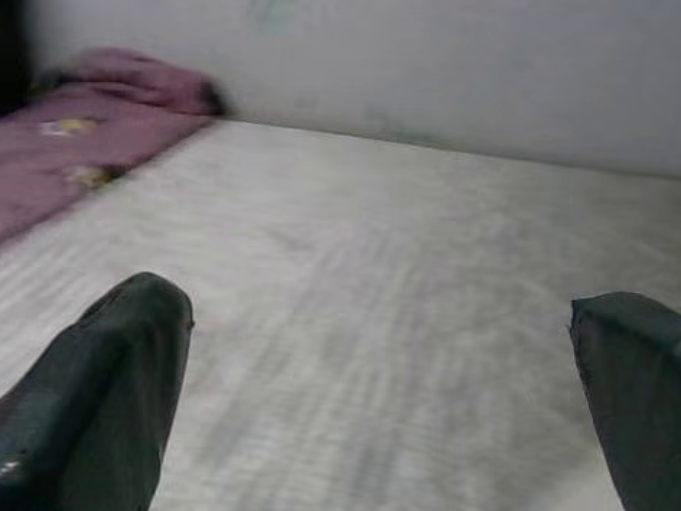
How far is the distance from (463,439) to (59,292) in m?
0.560

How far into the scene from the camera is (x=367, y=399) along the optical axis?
0.627 m

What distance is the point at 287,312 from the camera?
76.0 cm

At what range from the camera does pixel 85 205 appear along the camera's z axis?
1012mm

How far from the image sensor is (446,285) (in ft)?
2.725

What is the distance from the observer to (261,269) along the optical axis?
849 mm

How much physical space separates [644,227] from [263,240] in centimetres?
63.9

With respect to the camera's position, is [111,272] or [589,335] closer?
[589,335]

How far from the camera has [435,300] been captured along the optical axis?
2.605ft

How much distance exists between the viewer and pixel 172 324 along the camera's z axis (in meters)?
0.092

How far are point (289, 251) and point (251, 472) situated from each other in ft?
1.347

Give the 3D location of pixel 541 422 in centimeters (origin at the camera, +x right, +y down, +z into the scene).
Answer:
(21.0, 17.5, 60.8)

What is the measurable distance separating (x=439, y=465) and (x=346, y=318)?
250 mm

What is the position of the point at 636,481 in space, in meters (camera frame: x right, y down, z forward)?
(0.042, 0.032, 0.082)

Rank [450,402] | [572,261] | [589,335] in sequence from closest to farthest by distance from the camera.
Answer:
[589,335] → [450,402] → [572,261]

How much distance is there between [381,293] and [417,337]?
10.1 cm

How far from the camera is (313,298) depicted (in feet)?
2.595

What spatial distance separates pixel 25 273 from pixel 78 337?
0.860 metres

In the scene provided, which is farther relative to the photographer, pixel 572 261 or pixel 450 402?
pixel 572 261

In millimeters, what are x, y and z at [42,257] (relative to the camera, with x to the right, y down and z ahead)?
(-440, 4, 866)

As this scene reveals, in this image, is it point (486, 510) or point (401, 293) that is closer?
point (486, 510)

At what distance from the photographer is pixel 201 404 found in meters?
0.612

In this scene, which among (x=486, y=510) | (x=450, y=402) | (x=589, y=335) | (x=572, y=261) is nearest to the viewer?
(x=589, y=335)
